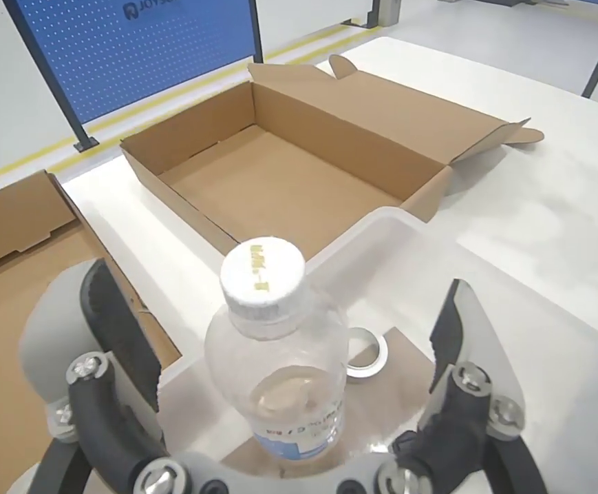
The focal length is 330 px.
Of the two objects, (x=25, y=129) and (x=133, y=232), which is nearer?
(x=133, y=232)

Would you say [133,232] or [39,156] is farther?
[39,156]

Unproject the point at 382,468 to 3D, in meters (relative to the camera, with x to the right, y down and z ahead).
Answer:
(0.016, 0.042, 0.060)

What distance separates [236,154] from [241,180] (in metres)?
0.060

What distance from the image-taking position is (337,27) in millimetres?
3260

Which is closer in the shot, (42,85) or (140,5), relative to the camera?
(42,85)

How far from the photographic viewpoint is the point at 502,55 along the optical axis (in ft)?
8.767

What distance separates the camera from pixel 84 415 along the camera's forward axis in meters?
0.070

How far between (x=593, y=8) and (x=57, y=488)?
5.247 meters

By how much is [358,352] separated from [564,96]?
618 mm

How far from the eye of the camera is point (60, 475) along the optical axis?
6.9cm

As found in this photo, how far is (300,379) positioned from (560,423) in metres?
0.240

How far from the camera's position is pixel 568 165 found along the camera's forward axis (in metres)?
0.451

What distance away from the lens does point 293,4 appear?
103.45 inches

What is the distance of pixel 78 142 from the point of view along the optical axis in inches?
81.21

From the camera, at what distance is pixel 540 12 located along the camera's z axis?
3.450 meters

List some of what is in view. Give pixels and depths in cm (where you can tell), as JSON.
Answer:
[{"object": "bottle", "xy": [276, 367]}, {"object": "bin", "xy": [392, 223], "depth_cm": 25.5}, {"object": "ring", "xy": [364, 357]}]

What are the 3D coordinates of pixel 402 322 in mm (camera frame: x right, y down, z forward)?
(94, 69, 301)
